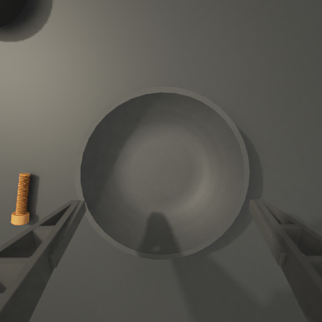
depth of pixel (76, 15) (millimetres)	154
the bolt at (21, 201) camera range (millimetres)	157
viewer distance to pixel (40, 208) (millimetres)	165
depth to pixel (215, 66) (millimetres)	162
